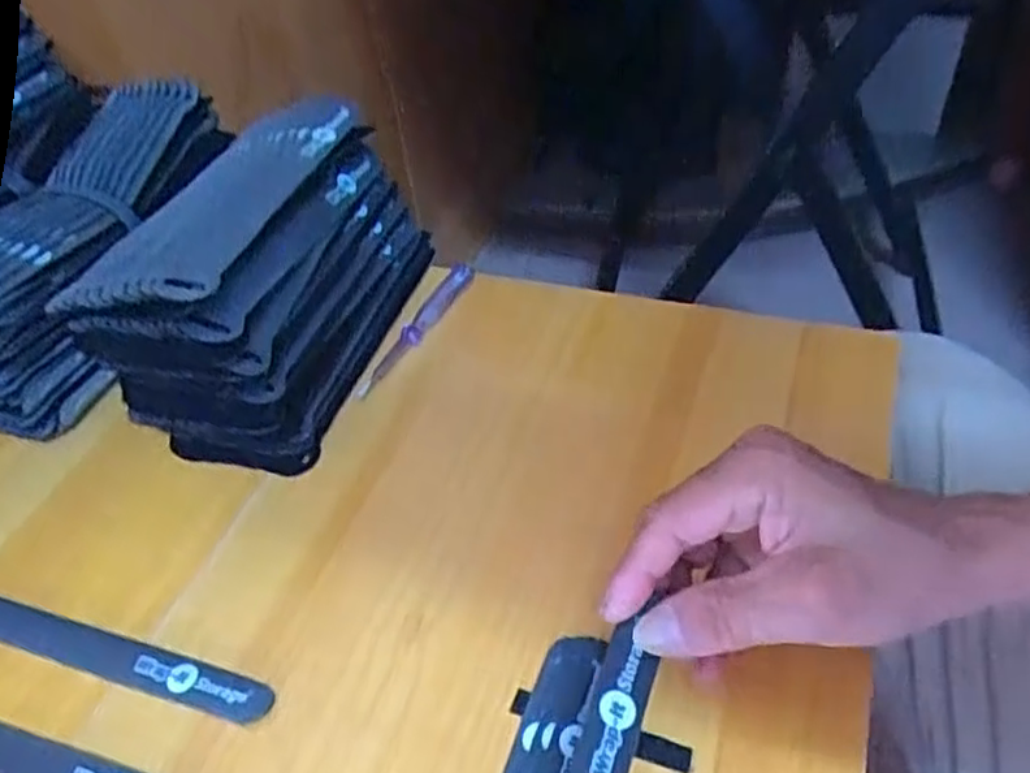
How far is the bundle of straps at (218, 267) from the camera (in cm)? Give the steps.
Edges: (130, 418), (396, 186)
Physical size ≈ 19.7 cm
Size in the image = sqrt((396 - 130)^2 + (418 - 186)^2) = 353 px
Focal length ≈ 840 px
Depth = focal length * physical size / size in the image = 840 * 19.7 / 353 = 46.9 cm
